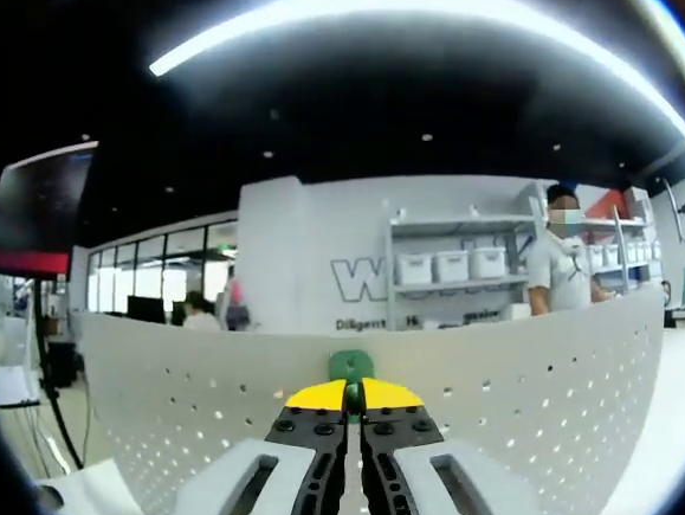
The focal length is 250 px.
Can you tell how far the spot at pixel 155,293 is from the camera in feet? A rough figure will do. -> Approx. 12 ft
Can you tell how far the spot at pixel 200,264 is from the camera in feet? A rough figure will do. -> Approx. 12 ft
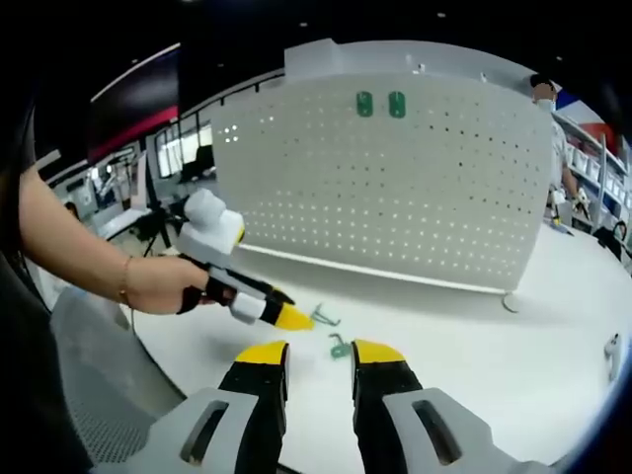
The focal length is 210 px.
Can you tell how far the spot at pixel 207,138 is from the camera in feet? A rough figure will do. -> Approx. 13 ft
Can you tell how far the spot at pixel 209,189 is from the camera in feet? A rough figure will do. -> Approx. 7 ft
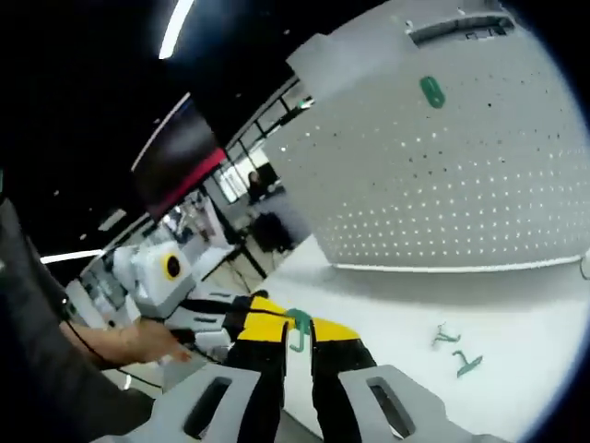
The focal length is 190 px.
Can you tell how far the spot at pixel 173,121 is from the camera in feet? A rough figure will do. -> Approx. 2 ft
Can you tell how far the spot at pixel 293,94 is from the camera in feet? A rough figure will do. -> Approx. 10 ft
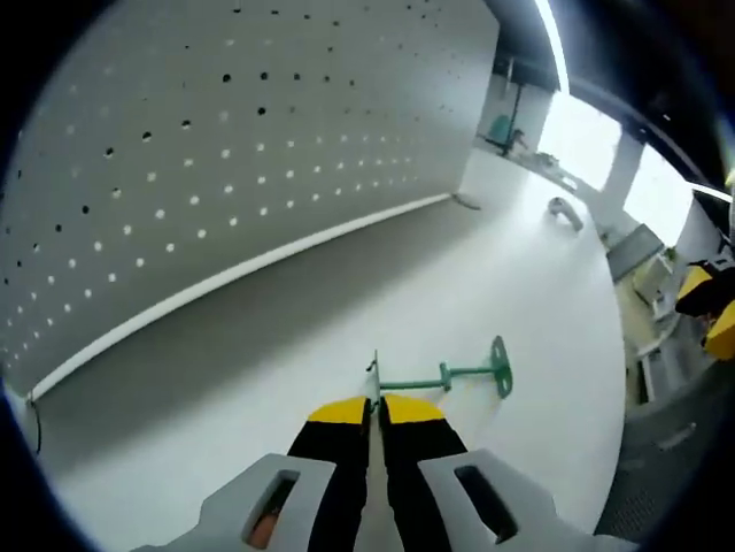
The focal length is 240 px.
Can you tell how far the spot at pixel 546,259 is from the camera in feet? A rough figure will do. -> Approx. 1 ft
